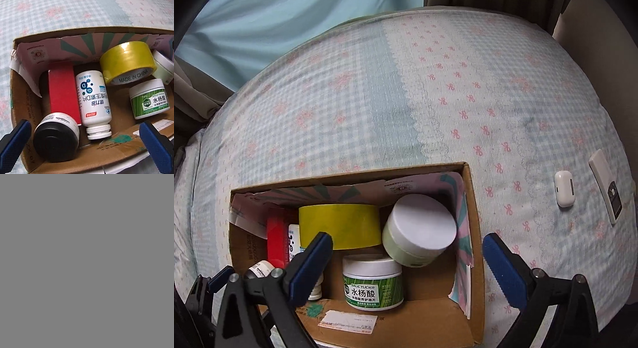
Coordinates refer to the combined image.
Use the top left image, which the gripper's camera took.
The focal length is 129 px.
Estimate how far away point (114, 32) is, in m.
0.186
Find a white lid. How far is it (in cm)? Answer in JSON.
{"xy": [165, 66], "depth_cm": 21.9}
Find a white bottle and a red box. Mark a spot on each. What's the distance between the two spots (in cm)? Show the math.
White bottle: pixel (94, 99), depth ≈ 19.4 cm
Red box: pixel (63, 90), depth ≈ 19.7 cm
Offset across the image ≈ 5.0 cm
Depth offset = 19.7 − 19.4 = 0.3 cm
Distance = √(offset across the image² + depth offset²) = √(5.0² + 0.3²) = 5.0 cm
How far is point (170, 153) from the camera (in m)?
0.062
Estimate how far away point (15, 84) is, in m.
0.141
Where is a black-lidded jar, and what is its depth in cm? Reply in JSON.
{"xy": [55, 142], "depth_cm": 13.2}
